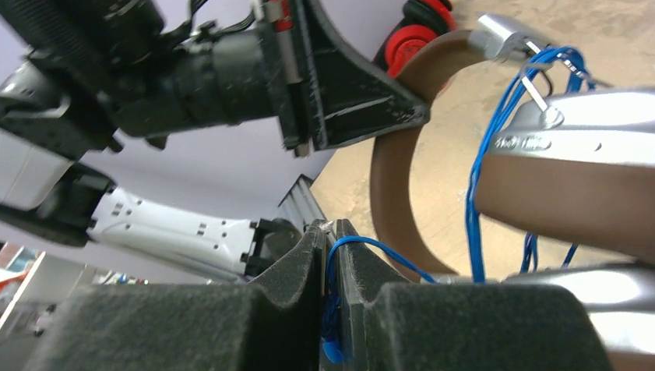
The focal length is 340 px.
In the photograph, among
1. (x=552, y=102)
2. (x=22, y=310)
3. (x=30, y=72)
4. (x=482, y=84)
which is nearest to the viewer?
(x=552, y=102)

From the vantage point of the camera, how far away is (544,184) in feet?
0.323

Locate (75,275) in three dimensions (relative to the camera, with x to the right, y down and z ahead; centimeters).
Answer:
(-72.1, 25.7, 96.5)

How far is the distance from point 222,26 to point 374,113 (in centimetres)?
49.3

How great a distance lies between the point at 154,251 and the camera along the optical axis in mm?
436

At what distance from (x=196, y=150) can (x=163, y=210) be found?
0.273 m

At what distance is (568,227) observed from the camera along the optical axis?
9.4 centimetres

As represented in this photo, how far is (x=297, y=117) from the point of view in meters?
0.209

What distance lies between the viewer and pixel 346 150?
0.688 m

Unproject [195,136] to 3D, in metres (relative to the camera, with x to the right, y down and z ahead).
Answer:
(-0.262, -0.098, 0.674)

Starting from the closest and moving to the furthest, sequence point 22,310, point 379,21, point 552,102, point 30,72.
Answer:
1. point 552,102
2. point 30,72
3. point 379,21
4. point 22,310

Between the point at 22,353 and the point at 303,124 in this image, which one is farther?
the point at 22,353

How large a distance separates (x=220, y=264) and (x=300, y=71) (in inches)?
12.69

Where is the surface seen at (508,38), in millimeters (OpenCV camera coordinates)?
(77, -63, 143)

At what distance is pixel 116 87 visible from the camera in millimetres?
190

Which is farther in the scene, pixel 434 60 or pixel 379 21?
pixel 379 21

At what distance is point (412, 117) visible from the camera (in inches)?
9.26

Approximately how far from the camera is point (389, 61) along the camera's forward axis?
1.867ft

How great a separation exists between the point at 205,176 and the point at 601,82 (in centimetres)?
66.3

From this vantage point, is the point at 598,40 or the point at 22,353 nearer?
the point at 598,40

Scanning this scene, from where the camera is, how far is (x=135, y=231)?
42.0 centimetres

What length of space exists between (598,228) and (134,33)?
8.23 inches

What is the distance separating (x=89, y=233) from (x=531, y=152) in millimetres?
474
